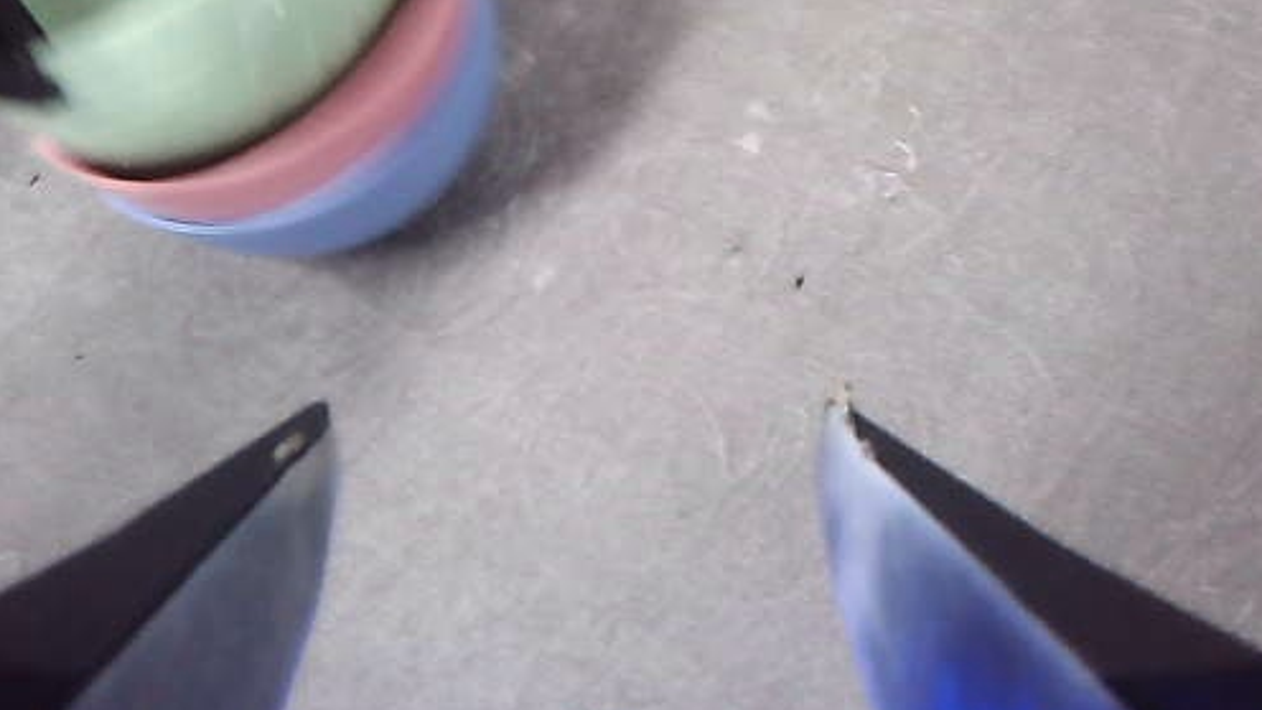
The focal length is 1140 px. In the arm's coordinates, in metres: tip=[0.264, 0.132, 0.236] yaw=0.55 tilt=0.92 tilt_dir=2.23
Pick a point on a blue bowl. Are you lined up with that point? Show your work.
Blue bowl: pixel (413, 176)
Spot straight below the gripper: (687, 704)
Offset right in the image ≈ -0.067 m
Offset up in the image ≈ 0.127 m
Image right, in the arm's axes = (cos(yaw), sin(yaw)) = (cos(0.55), sin(0.55)) = (0.853, 0.523)
Image up, in the arm's axes = (-sin(yaw), cos(yaw)) = (-0.523, 0.853)
Move = offset right × image right + offset up × image up = -0.067 × (0.853, 0.523) + 0.127 × (-0.523, 0.853) = (-0.124, 0.073) m
Target = tip + move = (0.264, 0.132) + (-0.124, 0.073) = (0.140, 0.205) m
Length of the move = √((-0.124)² + 0.073²) = 0.144 m
Lined up (within 0.02 m)? 0.144 ≥ 0.02, so no
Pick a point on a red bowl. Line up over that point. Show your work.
Red bowl: pixel (388, 85)
Spot straight below the gripper: (687, 704)
Offset right in the image ≈ -0.064 m
Offset up in the image ≈ 0.132 m
Image right, in the arm's axes = (cos(yaw), sin(yaw)) = (cos(0.55), sin(0.55)) = (0.853, 0.523)
Image up, in the arm's axes = (-sin(yaw), cos(yaw)) = (-0.523, 0.853)
Move = offset right × image right + offset up × image up = -0.064 × (0.853, 0.523) + 0.132 × (-0.523, 0.853) = (-0.124, 0.079) m
Target = tip + move = (0.264, 0.132) + (-0.124, 0.079) = (0.140, 0.211) m
Length of the move = √((-0.124)² + 0.079²) = 0.147 m
Lined up already (within 0.02 m)? 0.147 ≥ 0.02, so no
